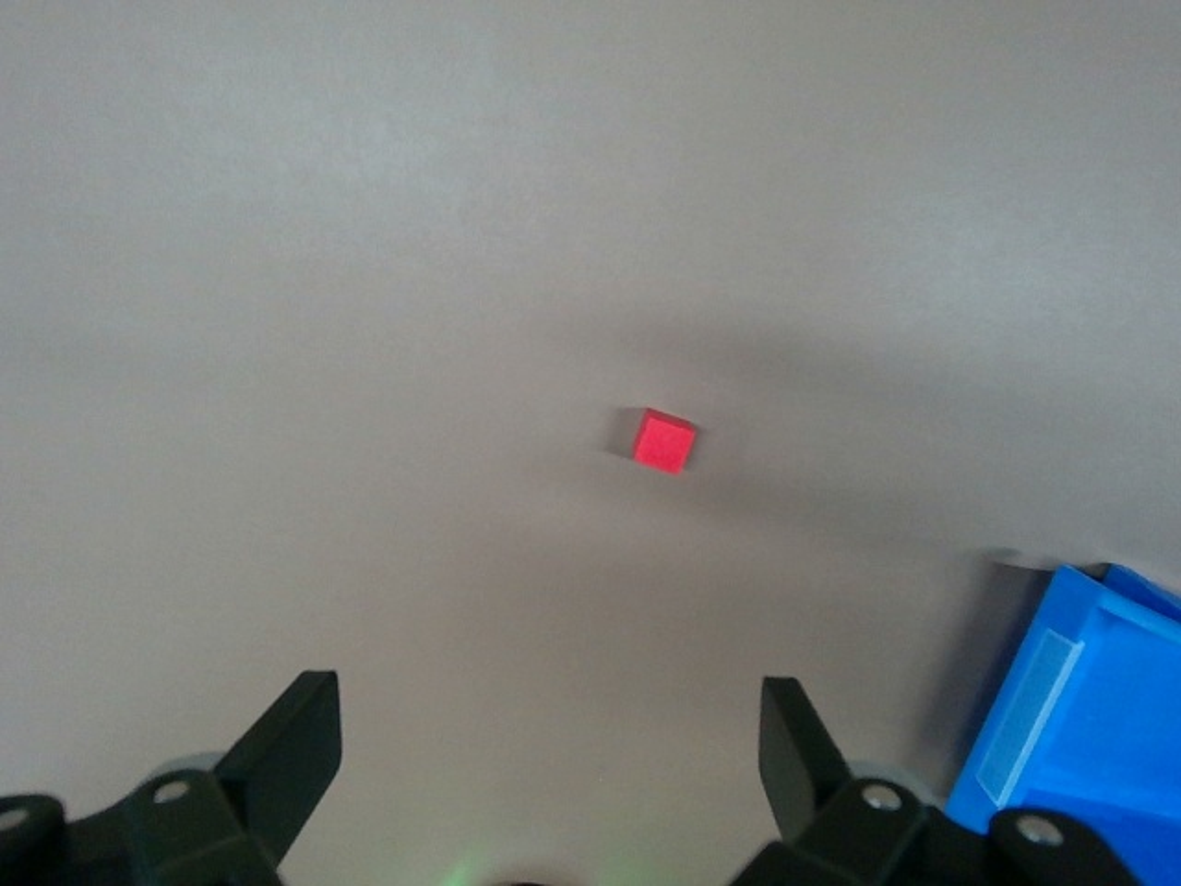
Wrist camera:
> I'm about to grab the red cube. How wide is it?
Approx. 39 millimetres
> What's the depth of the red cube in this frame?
Approx. 523 millimetres
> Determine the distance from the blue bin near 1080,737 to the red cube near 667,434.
Approx. 466 millimetres
